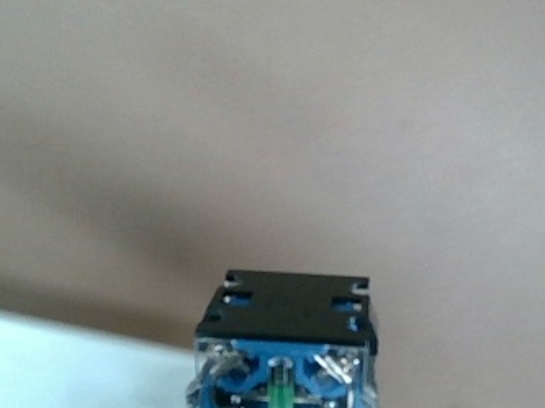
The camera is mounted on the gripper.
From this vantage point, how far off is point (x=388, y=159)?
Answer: Roughly 15.7 inches.
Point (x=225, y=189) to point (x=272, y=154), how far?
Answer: Around 1.5 inches, point to point.
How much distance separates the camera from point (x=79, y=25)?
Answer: That's 16.7 inches.
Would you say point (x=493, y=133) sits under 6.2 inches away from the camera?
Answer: No.
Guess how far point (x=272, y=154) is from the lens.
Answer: About 16.1 inches from the camera.
